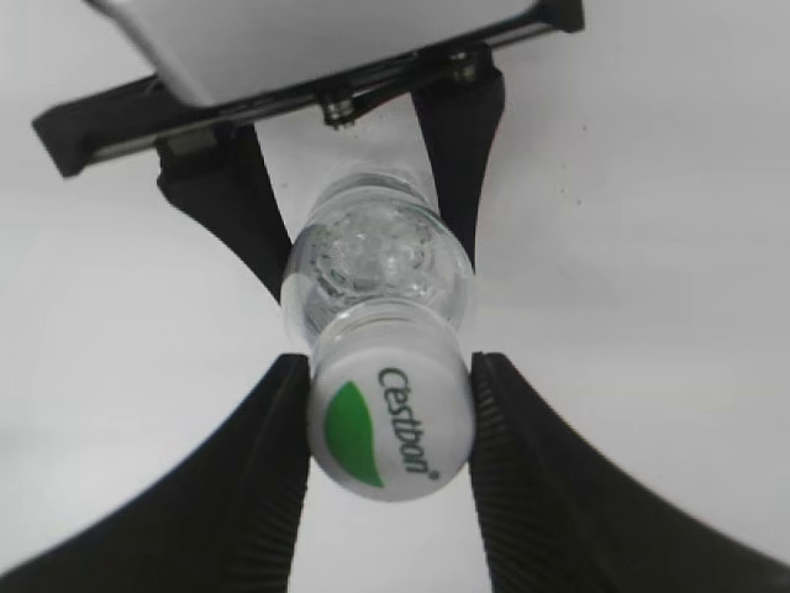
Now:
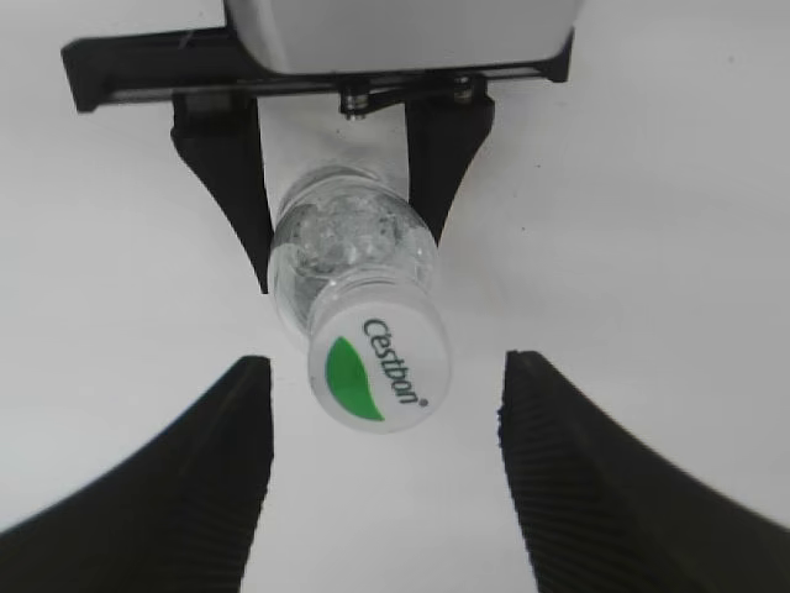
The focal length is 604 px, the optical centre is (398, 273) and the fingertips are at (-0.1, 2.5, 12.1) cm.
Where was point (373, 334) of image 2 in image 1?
[389, 385]
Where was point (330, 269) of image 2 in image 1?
[346, 297]
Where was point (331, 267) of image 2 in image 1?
[347, 294]
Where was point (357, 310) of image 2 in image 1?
[363, 357]
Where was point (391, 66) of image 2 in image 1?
[344, 65]
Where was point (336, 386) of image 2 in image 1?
[335, 442]
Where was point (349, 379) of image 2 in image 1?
[351, 437]
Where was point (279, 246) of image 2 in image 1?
[287, 278]
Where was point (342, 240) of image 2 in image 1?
[359, 261]
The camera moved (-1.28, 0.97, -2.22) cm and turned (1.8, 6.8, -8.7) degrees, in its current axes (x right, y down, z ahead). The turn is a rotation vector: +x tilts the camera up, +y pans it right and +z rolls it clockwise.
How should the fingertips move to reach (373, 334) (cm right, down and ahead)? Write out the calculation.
Match in image 1: (389, 385)
Lens distortion: small
With the camera's turn undone = (389, 385) rotated by (-1.8, -6.8, 8.7) degrees = (298, 398)
Shift in x = 298 - 373 = -75 px
Pixels from centre = 298 - 398 = -100 px
Depth = (focal length · move right - pixels from centre · move ahead) / shift = (604 · (-1.28) - (-100) · (-2.22)) / (-75) = (-773.12 - 222) / (-75) = -995.12 / (-75) = 13.3 cm
Right of the camera = (x - centre x) · depth / focal length = (373 - 398) · 13.3 / 604 = -0.6 cm
Down from the camera = (y - centre y) · depth / focal length = (334 - 273) · 13.3 / 604 = 1.3 cm
From the fingertips = (right, down, depth) - fingertips = (-0.6, 1.3, 13.3) - (-0.1, 2.5, 12.1) = (-0.5, -1.2, 1.2) cm
Between the fingers? no
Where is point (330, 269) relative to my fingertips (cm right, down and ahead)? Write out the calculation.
Match in image 1: (346, 297)
Lens distortion: small
With the camera's turn undone = (346, 297) rotated by (-1.8, -6.8, 8.7) degrees = (268, 303)
Shift in x = 268 - 330 = -62 px
Pixels from centre = 268 - 398 = -130 px
Depth = (focal length · move right - pixels from centre · move ahead) / shift = (604 · (-1.28) - (-130) · (-2.22)) / (-62) = (-773.12 - 288.6) / (-62) = -1061.72 / (-62) = 17.1 cm
Right of the camera = (x - centre x) · depth / focal length = (330 - 398) · 17.1 / 604 = -1.9 cm
Down from the camera = (y - centre y) · depth / focal length = (269 - 273) · 17.1 / 604 = -0.1 cm
From the fingertips = (right, down, depth) - fingertips = (-1.9, -0.1, 17.1) - (-0.1, 2.5, 12.1) = (-1.8, -2.6, 5.0) cm
Between the fingers? no
